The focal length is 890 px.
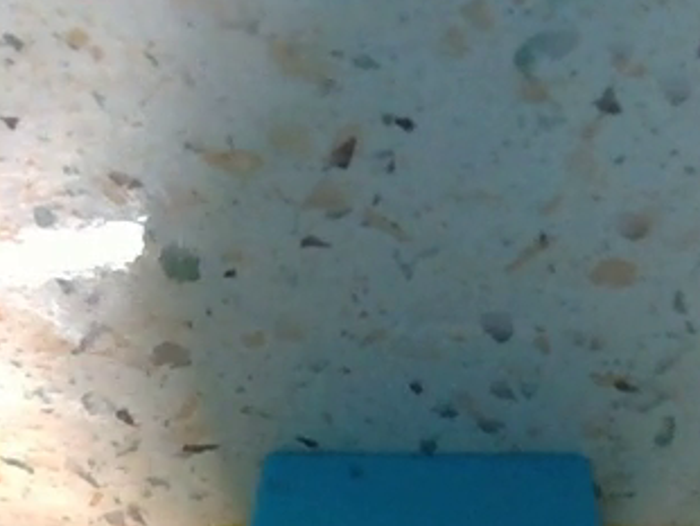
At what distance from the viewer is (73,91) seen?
7.0cm

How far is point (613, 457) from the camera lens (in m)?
0.08

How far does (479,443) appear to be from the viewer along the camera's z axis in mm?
85

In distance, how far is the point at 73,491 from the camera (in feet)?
0.31

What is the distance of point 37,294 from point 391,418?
0.03m

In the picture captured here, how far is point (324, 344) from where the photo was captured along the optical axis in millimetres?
81

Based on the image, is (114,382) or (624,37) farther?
(114,382)

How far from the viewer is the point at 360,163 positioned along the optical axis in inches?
2.77

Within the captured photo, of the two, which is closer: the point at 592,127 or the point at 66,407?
the point at 592,127

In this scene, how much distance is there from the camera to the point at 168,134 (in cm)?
7.1

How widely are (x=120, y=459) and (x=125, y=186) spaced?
3.1 cm

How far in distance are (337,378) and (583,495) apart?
25 millimetres

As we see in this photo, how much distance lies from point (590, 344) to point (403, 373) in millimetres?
17

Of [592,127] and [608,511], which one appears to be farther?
[608,511]

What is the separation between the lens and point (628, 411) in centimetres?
8.1

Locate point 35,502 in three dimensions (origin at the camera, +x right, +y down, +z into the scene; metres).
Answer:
(-0.033, 0.025, 0.096)

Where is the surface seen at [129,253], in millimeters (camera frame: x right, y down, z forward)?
(-19, -1, 77)

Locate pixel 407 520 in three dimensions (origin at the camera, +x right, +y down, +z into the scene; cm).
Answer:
(0.5, 2.3, 7.9)

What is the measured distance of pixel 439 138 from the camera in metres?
0.07

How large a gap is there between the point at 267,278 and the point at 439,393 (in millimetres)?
19

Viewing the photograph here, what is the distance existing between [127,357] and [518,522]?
0.04m
